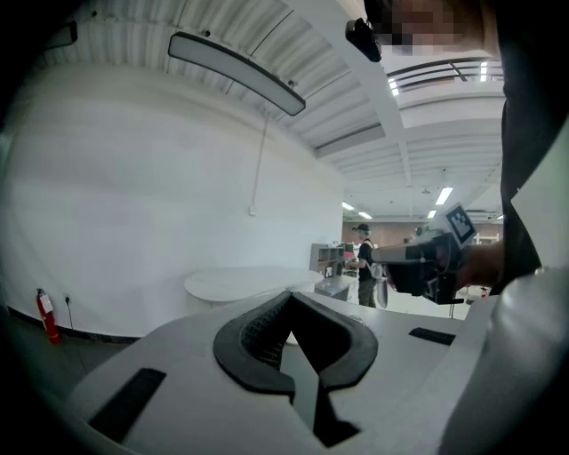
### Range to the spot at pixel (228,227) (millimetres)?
1266 millimetres

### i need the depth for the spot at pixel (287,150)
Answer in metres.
1.729 metres

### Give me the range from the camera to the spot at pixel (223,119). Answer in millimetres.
1146 millimetres

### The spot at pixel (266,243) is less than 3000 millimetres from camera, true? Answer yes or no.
yes

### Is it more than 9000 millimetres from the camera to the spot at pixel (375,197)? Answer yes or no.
no

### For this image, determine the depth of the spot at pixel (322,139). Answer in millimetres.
1899 millimetres

